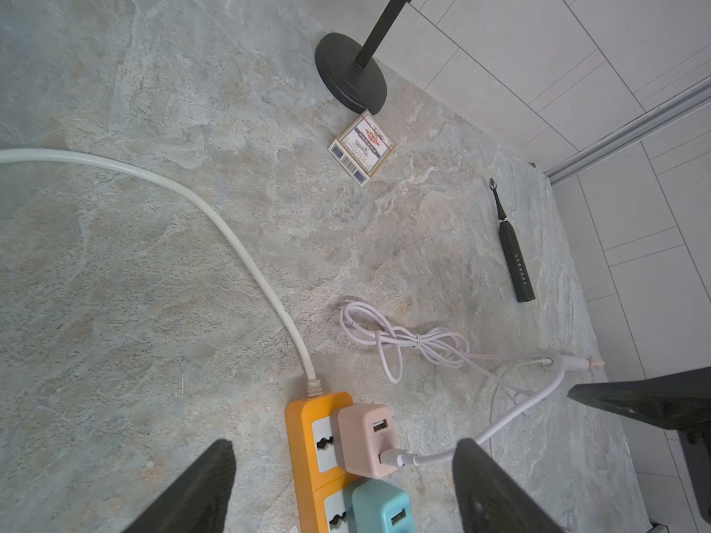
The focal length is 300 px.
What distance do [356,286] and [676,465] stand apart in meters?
0.704

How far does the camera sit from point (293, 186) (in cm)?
30.7

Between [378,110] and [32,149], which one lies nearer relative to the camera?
[32,149]

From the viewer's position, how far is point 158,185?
23.3 cm

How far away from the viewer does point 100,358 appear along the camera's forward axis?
0.180 m

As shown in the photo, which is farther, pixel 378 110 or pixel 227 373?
pixel 378 110

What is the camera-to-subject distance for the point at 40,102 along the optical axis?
206mm

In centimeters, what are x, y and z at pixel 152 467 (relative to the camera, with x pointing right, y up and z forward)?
(-12.7, -11.7, 17.6)

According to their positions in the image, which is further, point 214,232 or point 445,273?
point 445,273

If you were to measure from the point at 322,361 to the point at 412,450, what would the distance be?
0.126 metres

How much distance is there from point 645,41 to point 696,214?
1.016 ft

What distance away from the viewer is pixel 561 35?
506mm

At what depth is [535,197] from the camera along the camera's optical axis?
26.61 inches

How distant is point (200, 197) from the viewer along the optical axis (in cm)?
23.3

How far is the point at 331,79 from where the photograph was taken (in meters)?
0.387

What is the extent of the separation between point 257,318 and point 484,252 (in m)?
0.376

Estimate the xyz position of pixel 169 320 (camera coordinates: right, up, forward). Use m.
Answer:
(-0.133, -0.036, 0.207)
